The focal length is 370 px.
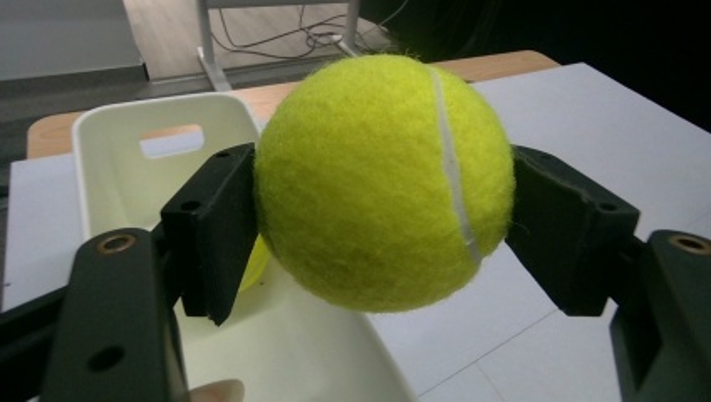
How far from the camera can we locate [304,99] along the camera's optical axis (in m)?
0.088

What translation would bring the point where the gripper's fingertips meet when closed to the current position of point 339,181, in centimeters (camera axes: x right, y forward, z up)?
(-0.8, -2.7, 0.0)

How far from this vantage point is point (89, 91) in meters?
1.514

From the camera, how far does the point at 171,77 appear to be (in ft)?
5.505

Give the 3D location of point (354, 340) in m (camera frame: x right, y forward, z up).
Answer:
(0.000, 0.163, -0.063)

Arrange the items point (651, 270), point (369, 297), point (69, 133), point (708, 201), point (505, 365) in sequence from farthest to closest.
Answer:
1. point (708, 201)
2. point (69, 133)
3. point (505, 365)
4. point (369, 297)
5. point (651, 270)

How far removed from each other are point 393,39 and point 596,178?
7.145ft

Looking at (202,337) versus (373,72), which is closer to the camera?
(373,72)

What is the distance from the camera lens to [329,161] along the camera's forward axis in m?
0.081

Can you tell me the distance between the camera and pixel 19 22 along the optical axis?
1.311 metres

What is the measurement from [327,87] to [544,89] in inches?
22.29

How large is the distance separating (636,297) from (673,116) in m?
0.661

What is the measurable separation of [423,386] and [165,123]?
0.785 feet

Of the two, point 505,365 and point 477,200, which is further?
point 505,365

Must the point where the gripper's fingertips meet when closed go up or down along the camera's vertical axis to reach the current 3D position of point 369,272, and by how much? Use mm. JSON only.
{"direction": "down", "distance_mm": 21}

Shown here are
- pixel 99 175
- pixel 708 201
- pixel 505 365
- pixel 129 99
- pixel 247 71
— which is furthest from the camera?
pixel 247 71

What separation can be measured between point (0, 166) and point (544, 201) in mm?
1606

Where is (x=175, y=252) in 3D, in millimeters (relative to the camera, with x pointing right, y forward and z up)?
(-38, 76, -11)

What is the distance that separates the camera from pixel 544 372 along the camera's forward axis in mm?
240

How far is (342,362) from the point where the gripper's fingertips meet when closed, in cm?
11.9

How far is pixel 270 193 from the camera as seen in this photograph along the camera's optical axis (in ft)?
0.303

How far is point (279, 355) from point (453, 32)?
5.958 feet

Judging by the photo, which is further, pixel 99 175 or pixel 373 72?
pixel 99 175

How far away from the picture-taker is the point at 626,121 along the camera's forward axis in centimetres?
51.6

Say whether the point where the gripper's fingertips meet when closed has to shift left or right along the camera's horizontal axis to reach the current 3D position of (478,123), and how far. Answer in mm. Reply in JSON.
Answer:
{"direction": "right", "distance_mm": 24}

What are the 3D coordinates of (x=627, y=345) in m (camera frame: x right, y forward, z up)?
(0.053, 0.070, -0.028)

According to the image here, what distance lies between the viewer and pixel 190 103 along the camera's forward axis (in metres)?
0.242
